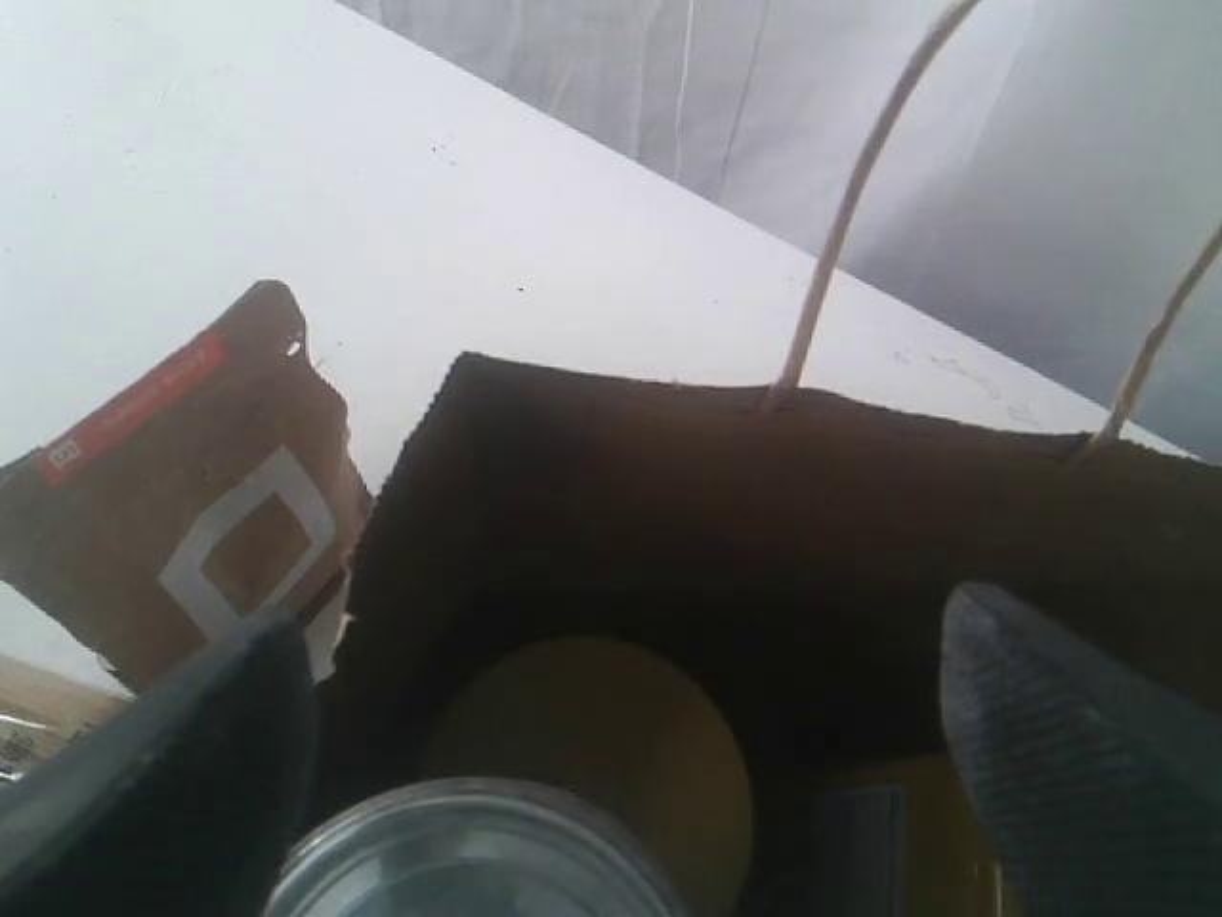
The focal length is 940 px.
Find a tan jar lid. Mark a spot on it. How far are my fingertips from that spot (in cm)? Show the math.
Where the fingertips would meet: at (621, 683), depth ≈ 12.0 cm
Tan jar lid: at (594, 747), depth ≈ 25.8 cm
Ahead = object depth - fingertip depth = 25.8 - 12.0 = 13.8 cm
Right of the fingertips ≈ -0.6 cm
Down from the fingertips ≈ 5.6 cm
Straight-line distance = sqrt(ahead^2 + right^2 + down^2) = sqrt(13.8^2 + (-0.6)^2 + 5.6^2) = 14.9 cm
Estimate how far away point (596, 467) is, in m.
0.234
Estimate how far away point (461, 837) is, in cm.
13.7
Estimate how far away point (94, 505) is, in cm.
29.8
